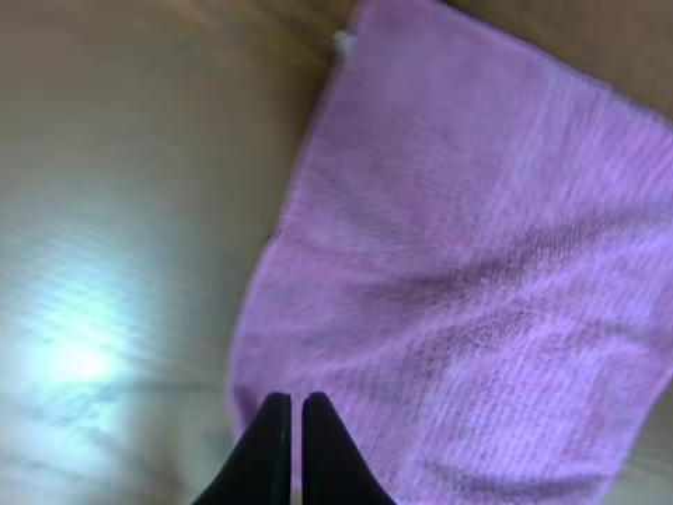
> How far ahead of the fingertips is the purple cloth at (494, 278), measured along the gripper's pointing direction? I need it in inches. Tell me briefly.
Approx. 6.7 inches.
> For the purple cloth at (494, 278), what's the left/right correction for the gripper? I need it in inches. Tell me briefly.
4.8 inches right, roughly.
